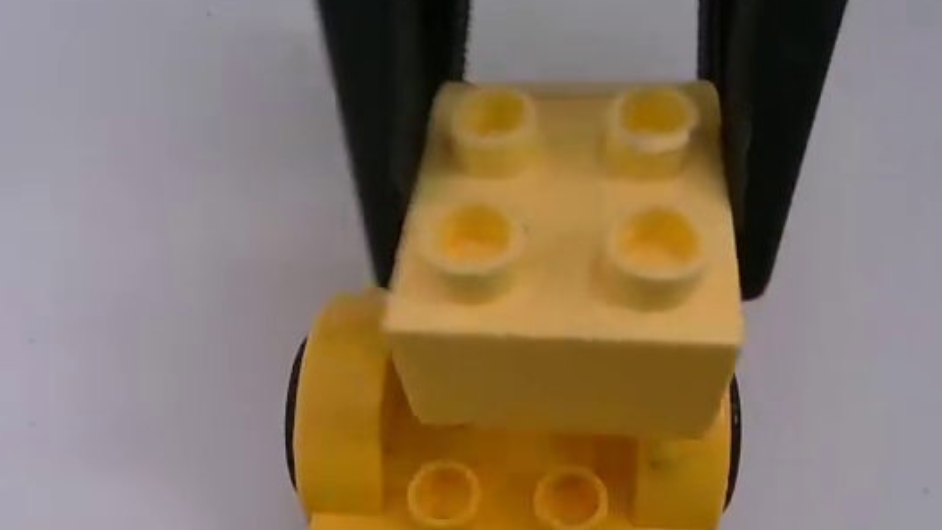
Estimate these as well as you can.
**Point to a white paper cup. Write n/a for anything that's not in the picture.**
n/a

